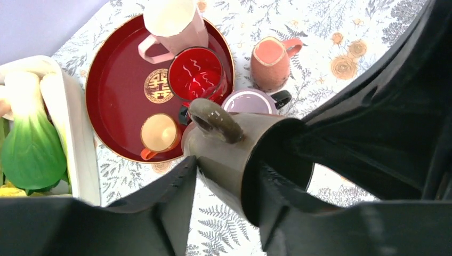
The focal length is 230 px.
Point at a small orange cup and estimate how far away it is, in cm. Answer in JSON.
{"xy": [159, 132], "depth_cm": 37.4}
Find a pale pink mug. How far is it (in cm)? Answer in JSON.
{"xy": [171, 21], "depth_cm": 33.6}
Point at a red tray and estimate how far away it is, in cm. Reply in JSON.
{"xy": [114, 90], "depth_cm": 46.8}
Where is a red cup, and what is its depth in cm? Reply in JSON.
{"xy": [195, 72], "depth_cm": 40.8}
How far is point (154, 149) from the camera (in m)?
0.372
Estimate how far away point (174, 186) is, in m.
0.090
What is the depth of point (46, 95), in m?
0.443
